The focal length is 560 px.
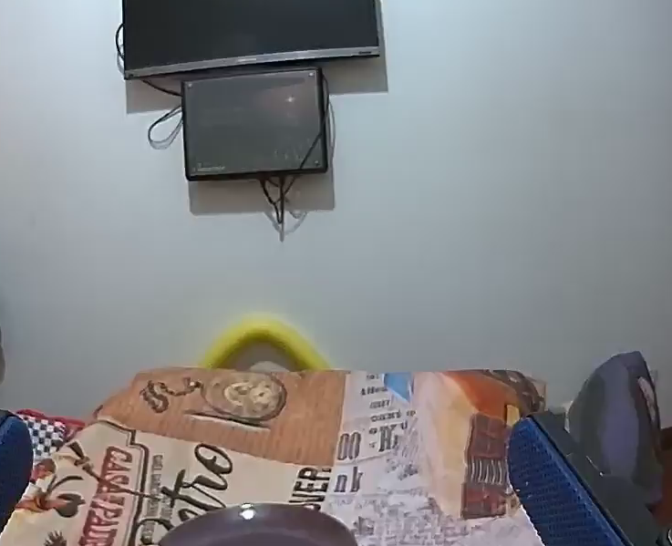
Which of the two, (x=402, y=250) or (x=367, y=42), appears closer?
(x=367, y=42)

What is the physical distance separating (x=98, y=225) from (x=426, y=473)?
1.306 metres

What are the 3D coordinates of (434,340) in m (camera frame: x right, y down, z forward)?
(0.291, 0.197, 1.638)

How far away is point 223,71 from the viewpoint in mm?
1486

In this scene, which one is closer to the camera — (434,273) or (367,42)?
(367,42)

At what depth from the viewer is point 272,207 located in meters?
1.585

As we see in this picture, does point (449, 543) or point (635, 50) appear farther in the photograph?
point (635, 50)

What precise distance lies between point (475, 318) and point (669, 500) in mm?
869

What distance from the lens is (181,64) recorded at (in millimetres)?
1459

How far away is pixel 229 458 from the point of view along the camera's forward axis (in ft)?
2.368

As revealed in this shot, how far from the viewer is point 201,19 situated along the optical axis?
1441 millimetres

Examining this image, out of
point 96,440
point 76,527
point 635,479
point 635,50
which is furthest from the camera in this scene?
point 635,50

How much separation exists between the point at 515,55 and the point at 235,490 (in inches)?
55.40

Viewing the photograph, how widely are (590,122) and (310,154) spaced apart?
85.4 cm

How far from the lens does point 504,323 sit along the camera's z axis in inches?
64.08

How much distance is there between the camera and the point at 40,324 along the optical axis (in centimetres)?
163.3

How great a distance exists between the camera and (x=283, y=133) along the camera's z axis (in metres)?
1.481

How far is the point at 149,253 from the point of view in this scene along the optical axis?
1604 millimetres

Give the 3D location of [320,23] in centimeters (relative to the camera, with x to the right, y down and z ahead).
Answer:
(-3.0, -68.5, 144.4)

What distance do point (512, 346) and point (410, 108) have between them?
75.9 centimetres

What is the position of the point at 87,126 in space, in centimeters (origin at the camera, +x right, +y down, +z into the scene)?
(-74.7, -44.7, 155.0)

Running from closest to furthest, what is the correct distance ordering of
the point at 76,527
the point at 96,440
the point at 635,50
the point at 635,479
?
the point at 76,527, the point at 96,440, the point at 635,479, the point at 635,50

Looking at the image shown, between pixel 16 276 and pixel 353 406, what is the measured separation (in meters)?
1.314
